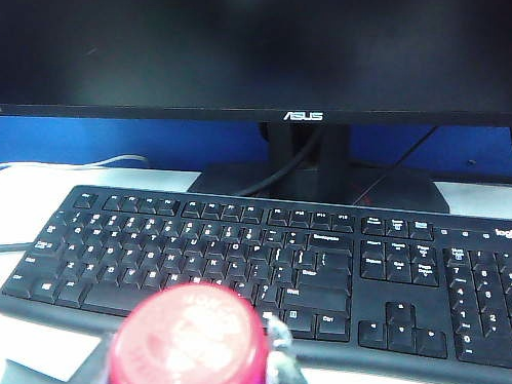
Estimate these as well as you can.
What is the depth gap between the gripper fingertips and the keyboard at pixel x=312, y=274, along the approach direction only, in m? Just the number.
0.208
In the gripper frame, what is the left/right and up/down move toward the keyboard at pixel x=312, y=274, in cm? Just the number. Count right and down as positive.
[+6.6, +19.2]
